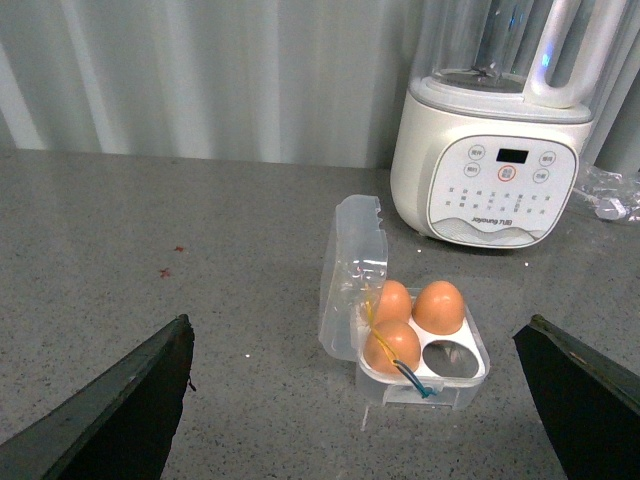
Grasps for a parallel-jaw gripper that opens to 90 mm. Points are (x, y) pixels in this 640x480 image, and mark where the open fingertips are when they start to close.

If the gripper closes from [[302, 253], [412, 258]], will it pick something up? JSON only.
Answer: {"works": true}

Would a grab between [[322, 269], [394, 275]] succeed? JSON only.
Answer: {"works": true}

